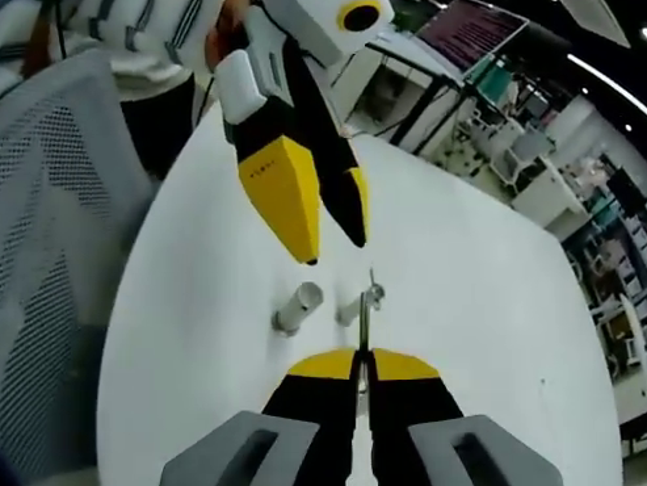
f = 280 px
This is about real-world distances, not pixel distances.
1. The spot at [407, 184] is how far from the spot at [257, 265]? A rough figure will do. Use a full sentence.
The spot at [257, 265] and the spot at [407, 184] sit about 317 mm from each other.
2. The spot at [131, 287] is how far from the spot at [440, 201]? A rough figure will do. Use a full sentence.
The spot at [440, 201] and the spot at [131, 287] sit about 491 mm from each other.
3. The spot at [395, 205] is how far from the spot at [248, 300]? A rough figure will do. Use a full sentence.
The spot at [248, 300] and the spot at [395, 205] sit about 269 mm from each other.
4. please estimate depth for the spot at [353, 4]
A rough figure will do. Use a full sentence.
The image puts the spot at [353, 4] at a depth of 111 mm.
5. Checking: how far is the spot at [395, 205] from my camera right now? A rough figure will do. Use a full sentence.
The spot at [395, 205] is at a depth of 409 mm.
